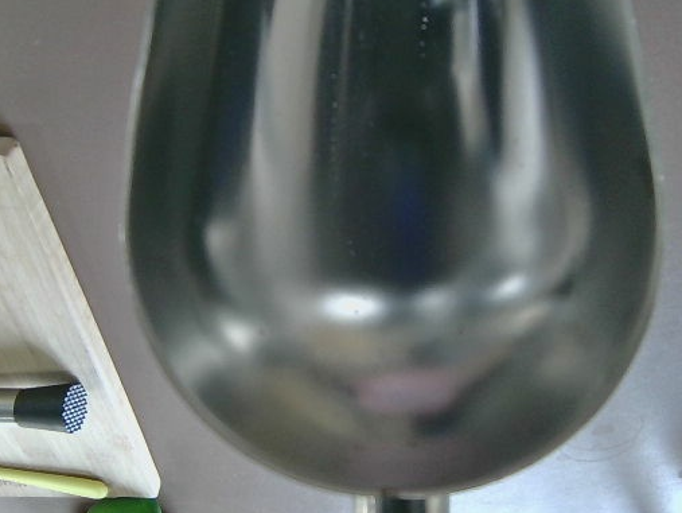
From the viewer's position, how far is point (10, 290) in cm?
34.9

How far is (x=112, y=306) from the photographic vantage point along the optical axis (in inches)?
14.99

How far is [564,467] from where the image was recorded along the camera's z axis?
495mm

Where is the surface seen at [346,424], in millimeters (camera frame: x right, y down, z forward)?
(1, 33, 120)

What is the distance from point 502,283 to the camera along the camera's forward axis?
130 mm

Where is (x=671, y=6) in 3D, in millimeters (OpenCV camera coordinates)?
(136, -102, 258)

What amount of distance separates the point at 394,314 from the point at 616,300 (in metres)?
0.081

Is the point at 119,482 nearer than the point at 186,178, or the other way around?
the point at 186,178

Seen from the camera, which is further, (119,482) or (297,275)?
(119,482)

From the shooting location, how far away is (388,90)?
0.440ft

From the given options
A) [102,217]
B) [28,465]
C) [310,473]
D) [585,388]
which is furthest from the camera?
[28,465]

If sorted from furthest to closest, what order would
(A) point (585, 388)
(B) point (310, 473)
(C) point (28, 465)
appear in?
(C) point (28, 465) → (A) point (585, 388) → (B) point (310, 473)

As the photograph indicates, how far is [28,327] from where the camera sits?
371 mm

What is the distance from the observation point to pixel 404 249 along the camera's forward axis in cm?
12.8

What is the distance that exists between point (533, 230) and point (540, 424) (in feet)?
0.138

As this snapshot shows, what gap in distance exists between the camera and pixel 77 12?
0.265m

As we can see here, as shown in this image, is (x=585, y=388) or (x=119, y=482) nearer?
(x=585, y=388)

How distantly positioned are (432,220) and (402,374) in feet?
0.108

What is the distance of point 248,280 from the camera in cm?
12.8

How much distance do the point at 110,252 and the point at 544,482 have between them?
1.275 feet

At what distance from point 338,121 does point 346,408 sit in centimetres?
5.9

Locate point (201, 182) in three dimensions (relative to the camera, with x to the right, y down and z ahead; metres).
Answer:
(-0.030, -0.016, 0.134)

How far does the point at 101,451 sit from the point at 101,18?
12.79 inches
